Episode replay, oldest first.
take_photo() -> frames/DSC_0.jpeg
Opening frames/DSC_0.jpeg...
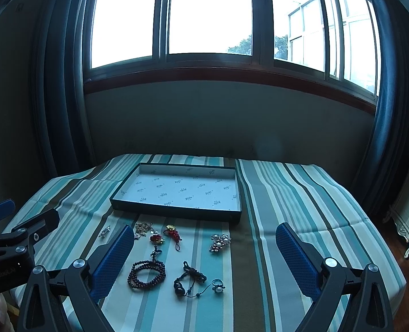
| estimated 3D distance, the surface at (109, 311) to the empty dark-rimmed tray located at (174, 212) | 263 mm |
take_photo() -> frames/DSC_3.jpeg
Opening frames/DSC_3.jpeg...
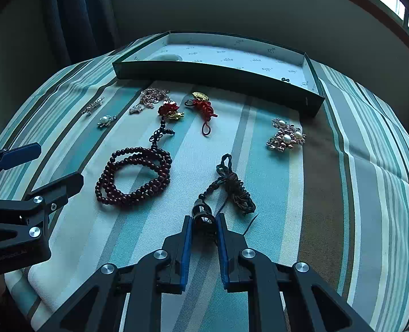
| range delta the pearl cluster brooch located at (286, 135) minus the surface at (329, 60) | -374 mm |
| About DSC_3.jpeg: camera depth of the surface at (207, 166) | 156 mm |
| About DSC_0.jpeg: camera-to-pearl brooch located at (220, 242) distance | 320 mm |
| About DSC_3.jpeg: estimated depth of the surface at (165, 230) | 125 mm |
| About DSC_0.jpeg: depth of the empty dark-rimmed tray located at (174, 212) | 391 mm |
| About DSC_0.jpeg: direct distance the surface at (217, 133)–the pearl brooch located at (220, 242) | 700 mm |
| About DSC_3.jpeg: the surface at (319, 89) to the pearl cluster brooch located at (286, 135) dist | 121 mm |
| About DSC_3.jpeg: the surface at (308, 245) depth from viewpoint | 114 mm |
